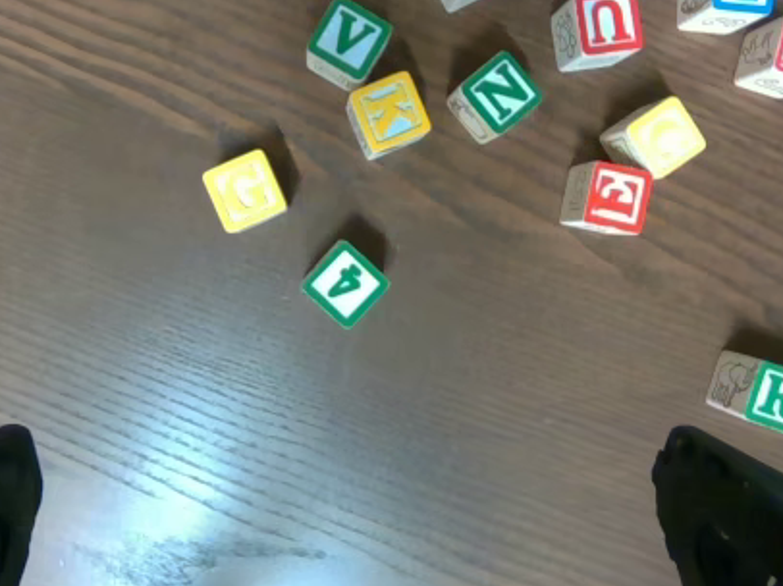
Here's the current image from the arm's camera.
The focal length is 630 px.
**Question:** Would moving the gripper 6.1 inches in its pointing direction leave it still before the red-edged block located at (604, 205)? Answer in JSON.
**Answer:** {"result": true}

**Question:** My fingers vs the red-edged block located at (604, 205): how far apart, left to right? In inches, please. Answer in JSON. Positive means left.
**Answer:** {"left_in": -4.9}

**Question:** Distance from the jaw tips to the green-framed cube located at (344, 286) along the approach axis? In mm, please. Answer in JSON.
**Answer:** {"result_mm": 179}

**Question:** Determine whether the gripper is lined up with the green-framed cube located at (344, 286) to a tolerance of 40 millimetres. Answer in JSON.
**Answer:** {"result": false}

